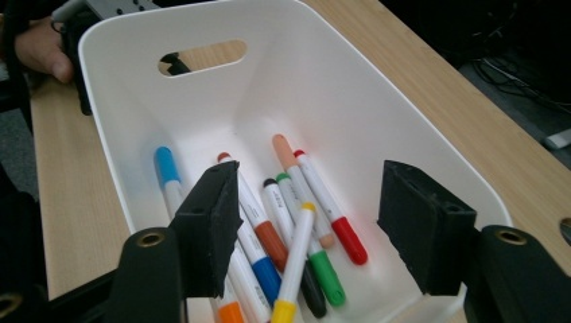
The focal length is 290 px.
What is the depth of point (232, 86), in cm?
30.3
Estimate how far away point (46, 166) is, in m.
0.29
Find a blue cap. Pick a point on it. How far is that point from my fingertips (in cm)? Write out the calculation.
Where the fingertips would meet: at (308, 183), depth ≈ 11.2 cm
Blue cap: at (264, 271), depth ≈ 24.1 cm
Ahead = object depth − fingertip depth = 24.1 − 11.2 = 12.9 cm
Right of the fingertips ≈ -2.5 cm
Down from the fingertips ≈ 8.2 cm
Distance = √(ahead² + right² + down²) = √(12.9² + (-2.5)² + 8.2²) = 15.5 cm
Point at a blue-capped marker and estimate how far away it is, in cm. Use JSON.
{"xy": [169, 178], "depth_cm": 27.6}
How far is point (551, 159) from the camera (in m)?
0.40
